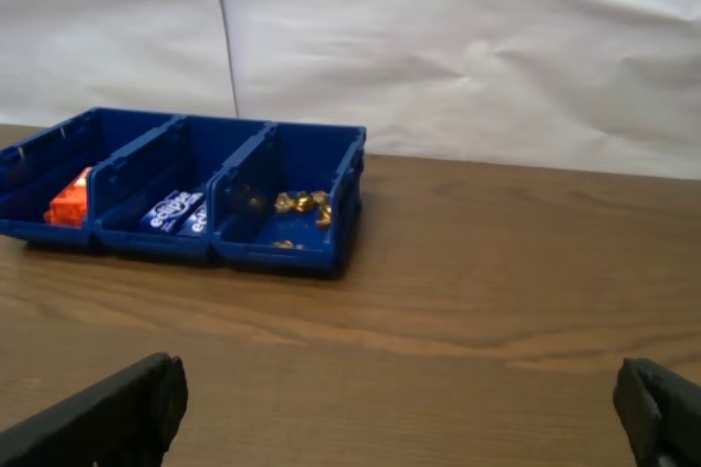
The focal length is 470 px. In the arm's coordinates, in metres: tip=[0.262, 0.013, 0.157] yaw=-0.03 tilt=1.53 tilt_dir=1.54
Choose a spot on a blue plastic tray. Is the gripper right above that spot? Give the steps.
Blue plastic tray: at (155, 154)
Going straight down, the gripper lands: below the image
Offset right in the image ≈ -0.238 m
Offset up in the image ≈ 0.327 m
Image right, in the arm's axes = (cos(yaw), sin(yaw)) = (cos(-0.03), sin(-0.03)) = (1.000, -0.030)
Image up, in the arm's axes = (-sin(yaw), cos(yaw)) = (0.030, 1.000)
Move = offset right × image right + offset up × image up = -0.238 × (1.000, -0.030) + 0.327 × (0.030, 1.000) = (-0.228, 0.334) m
New position = tip + move = (0.262, 0.013) + (-0.228, 0.334) = (0.034, 0.347) m
Distance to move = √((-0.228)² + 0.334²) = 0.404 m
Lined up (within 0.02 m)? 0.404 ≥ 0.02, so no
